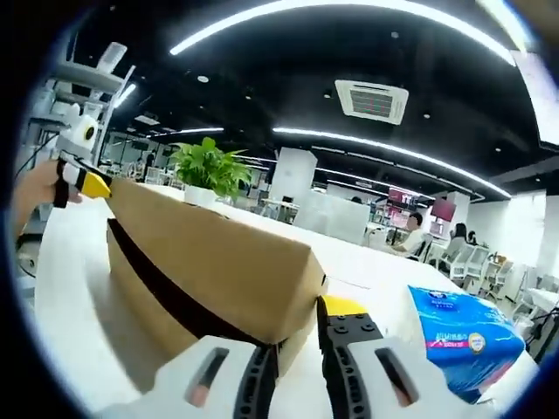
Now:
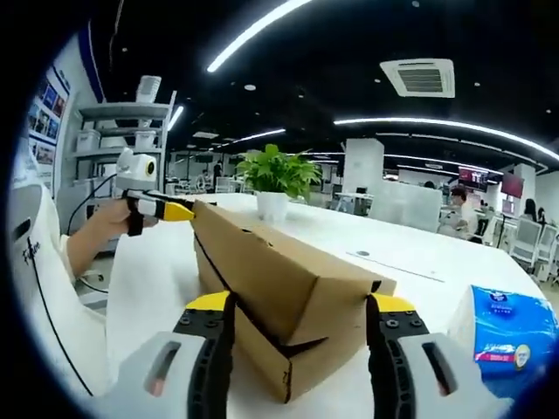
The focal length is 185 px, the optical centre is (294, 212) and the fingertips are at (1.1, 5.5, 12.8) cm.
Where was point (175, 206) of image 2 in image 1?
[94, 178]
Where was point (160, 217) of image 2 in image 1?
[79, 189]
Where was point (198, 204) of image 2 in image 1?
[120, 180]
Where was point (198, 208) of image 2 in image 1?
[119, 183]
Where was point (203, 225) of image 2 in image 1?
[128, 205]
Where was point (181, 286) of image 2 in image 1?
[92, 287]
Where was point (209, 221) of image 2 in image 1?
[136, 199]
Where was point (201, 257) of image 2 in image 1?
[114, 249]
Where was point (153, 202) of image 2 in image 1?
[77, 169]
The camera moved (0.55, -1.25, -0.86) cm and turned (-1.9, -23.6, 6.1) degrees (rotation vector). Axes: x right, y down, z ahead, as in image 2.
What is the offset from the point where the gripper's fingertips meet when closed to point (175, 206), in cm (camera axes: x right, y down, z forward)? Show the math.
Match in image 1: (94, 178)
Lens distortion: too large to triangulate
Estimated depth ≈ 22.4 cm
Right of the camera ≈ -17.1 cm
Down from the camera ≈ -0.9 cm
From the fingertips = (right, down, depth) - fingertips = (-17.1, -0.9, 22.4) - (1.1, 5.5, 12.8) = (-18.2, -6.4, 9.6) cm
If I closed now, would that point be between the fingertips? no
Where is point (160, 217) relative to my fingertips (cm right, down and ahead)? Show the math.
Match in image 1: (79, 189)
Lens distortion: too large to triangulate
Estimated depth ≈ 21.9 cm
Right of the camera ≈ -19.8 cm
Down from the camera ≈ 0.8 cm
From the fingertips = (right, down, depth) - fingertips = (-19.8, 0.8, 21.9) - (1.1, 5.5, 12.8) = (-20.9, -4.7, 9.1) cm
If I closed now, would that point be between the fingertips? no
